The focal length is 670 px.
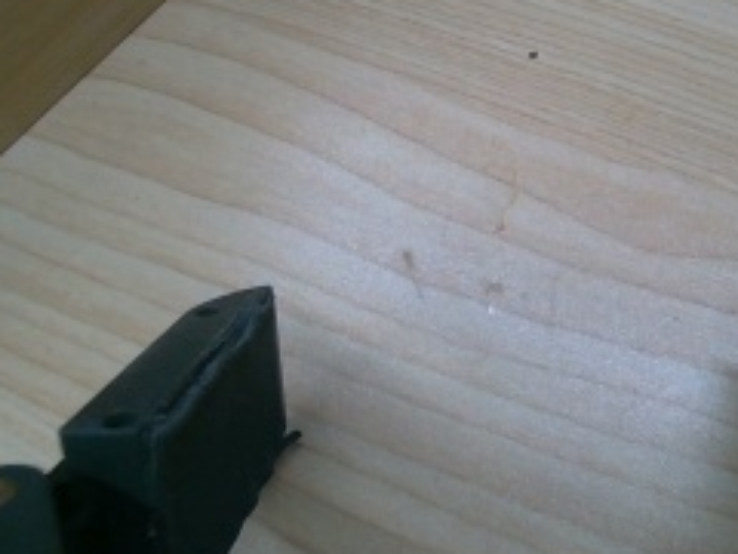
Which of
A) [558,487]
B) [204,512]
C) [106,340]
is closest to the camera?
[204,512]

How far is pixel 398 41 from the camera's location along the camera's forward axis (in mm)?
144

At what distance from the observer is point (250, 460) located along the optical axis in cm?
8.0

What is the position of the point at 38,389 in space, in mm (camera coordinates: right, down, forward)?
(-52, 18, 115)

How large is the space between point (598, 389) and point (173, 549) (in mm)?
66

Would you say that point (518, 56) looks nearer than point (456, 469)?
No

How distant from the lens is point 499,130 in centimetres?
12.9

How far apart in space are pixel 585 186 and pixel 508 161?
15 mm

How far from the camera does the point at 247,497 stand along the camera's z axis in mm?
80

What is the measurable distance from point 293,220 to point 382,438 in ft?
0.144

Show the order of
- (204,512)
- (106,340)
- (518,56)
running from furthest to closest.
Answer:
(518,56)
(106,340)
(204,512)

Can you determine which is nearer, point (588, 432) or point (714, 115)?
point (588, 432)

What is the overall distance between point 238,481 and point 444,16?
110 millimetres

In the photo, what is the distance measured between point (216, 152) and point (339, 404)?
0.058 metres

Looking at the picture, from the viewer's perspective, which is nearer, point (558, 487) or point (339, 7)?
point (558, 487)

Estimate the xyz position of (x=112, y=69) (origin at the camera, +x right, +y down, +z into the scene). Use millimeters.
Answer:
(-53, -44, 149)

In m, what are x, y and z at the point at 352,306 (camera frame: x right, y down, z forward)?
(-0.002, 0.005, 0.115)

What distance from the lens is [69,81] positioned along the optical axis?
0.146 metres

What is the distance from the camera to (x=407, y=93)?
0.448 feet

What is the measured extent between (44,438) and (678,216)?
111 millimetres

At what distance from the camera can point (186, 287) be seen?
121 millimetres

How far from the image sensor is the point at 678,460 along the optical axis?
0.095m

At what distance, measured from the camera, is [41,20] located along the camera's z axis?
136 millimetres
